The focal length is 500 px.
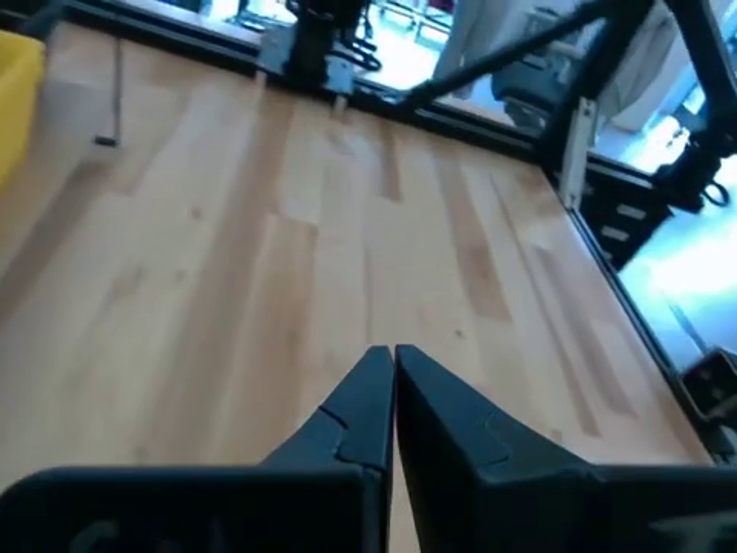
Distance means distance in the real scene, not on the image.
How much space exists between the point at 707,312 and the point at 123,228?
9.290 ft

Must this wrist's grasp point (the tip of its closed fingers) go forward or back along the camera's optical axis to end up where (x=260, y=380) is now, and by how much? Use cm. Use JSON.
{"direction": "forward", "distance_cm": 19.4}

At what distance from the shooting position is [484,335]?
1.337 ft

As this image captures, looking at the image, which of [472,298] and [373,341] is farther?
[472,298]

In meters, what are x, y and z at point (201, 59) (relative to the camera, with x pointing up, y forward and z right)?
(0.283, 0.637, -0.217)

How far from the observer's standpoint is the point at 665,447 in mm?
377

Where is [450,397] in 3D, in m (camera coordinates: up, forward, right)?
(-0.019, 0.079, 0.013)

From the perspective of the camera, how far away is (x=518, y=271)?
501 millimetres

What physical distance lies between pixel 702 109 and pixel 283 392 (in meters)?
0.769

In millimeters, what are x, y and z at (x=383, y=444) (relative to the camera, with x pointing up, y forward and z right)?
(-22, 64, 2)

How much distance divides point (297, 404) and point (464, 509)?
0.811ft

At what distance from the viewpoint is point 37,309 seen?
287mm

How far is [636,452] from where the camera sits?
0.364 m

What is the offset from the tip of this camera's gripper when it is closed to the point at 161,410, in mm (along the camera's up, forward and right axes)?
(-54, 157, -119)

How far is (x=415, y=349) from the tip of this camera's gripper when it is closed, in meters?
0.009

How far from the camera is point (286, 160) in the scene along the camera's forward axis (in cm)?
51.7

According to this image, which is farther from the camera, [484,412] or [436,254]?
[436,254]

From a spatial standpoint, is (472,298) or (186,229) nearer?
(186,229)

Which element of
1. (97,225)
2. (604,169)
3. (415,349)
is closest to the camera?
(415,349)

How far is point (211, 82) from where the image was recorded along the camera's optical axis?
605 millimetres

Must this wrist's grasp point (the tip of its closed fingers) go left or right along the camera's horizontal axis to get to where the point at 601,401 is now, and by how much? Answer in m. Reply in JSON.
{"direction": "right", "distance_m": 0.176}

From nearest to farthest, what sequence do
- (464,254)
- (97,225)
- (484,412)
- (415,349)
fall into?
(484,412)
(415,349)
(97,225)
(464,254)

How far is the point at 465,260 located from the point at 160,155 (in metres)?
0.303

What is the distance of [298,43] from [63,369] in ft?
1.701

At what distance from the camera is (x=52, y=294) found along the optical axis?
0.298m

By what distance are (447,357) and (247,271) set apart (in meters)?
0.163

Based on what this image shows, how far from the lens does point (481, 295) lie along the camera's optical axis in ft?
1.468
